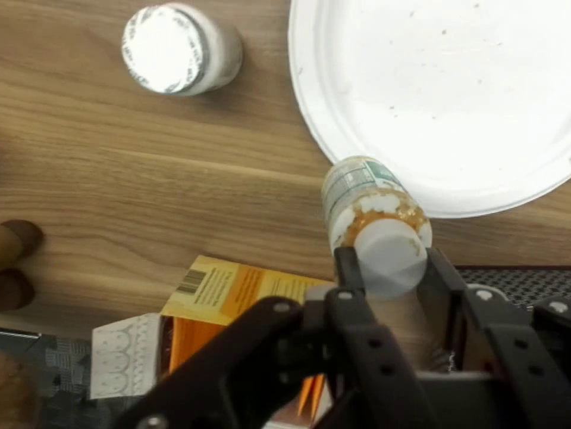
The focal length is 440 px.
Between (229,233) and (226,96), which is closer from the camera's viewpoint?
(226,96)

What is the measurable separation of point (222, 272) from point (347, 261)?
18.8 centimetres

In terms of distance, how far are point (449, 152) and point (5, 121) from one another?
1.032 ft

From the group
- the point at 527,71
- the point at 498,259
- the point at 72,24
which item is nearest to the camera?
the point at 527,71

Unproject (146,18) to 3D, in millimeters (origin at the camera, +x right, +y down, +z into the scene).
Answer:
(-66, -93, 211)

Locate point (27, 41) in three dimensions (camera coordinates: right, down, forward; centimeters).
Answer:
(-17.2, -11.6, 30.4)

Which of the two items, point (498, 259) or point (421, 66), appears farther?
point (498, 259)

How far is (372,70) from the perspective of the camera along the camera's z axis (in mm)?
282

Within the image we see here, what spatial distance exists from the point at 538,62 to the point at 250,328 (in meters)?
0.262

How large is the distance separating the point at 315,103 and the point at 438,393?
0.706 ft

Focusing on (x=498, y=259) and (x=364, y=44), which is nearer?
(x=364, y=44)

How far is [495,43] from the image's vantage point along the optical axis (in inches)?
10.54

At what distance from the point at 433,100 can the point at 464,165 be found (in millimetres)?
50

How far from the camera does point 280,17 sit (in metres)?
0.280

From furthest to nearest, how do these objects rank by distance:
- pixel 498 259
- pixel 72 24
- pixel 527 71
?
pixel 498 259
pixel 72 24
pixel 527 71

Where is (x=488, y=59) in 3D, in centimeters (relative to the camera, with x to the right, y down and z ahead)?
(12.9, -9.8, 27.1)

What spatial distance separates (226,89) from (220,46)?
6.5 centimetres

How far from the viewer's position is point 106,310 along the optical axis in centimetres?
36.9

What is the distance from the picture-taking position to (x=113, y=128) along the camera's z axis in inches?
12.50

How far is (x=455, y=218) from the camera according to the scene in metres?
0.312

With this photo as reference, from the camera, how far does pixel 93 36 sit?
11.73 inches

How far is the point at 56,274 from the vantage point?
362 mm

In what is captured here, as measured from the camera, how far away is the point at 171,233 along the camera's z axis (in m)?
0.340
